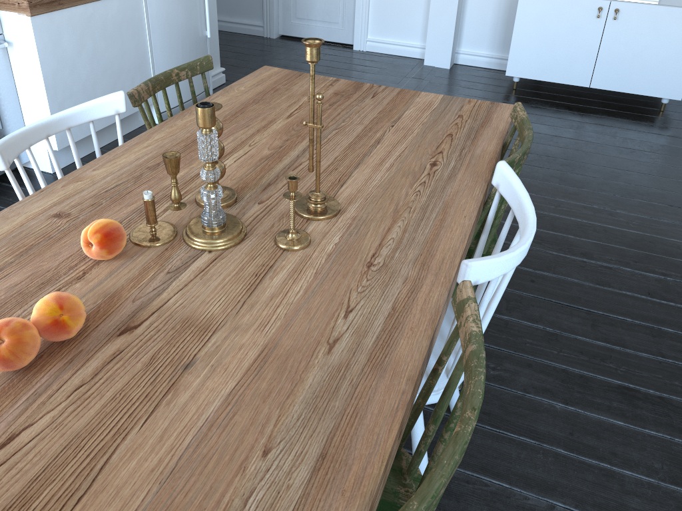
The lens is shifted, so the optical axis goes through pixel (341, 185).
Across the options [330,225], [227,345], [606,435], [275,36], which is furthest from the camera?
[275,36]

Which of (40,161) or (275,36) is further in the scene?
(275,36)

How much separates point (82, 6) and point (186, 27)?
33.4 inches

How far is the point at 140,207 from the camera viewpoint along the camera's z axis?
1397 mm

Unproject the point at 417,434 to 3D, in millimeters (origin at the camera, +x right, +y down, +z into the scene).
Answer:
(176, 575, 1351)

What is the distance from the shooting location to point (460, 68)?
496 cm

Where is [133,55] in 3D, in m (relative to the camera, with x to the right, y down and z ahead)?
(-1.18, -0.74, 3.33)

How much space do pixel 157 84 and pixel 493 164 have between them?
111 centimetres

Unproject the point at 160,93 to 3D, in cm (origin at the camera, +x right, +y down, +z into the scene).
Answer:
(-111, -57, 361)

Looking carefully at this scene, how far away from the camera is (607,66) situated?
4153 mm

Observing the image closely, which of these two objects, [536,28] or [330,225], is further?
[536,28]

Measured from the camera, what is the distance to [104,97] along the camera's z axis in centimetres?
170

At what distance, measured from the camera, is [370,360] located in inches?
38.6

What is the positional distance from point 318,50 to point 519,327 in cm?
139

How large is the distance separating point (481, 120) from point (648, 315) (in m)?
1.02

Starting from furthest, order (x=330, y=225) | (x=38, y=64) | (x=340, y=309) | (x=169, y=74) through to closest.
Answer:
1. (x=38, y=64)
2. (x=169, y=74)
3. (x=330, y=225)
4. (x=340, y=309)

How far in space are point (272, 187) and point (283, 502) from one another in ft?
2.82

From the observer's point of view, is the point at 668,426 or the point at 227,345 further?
the point at 668,426

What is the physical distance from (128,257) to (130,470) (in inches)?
20.3

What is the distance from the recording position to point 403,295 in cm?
114

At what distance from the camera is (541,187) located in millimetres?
3105

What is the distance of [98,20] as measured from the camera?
119 inches

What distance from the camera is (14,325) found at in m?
0.91
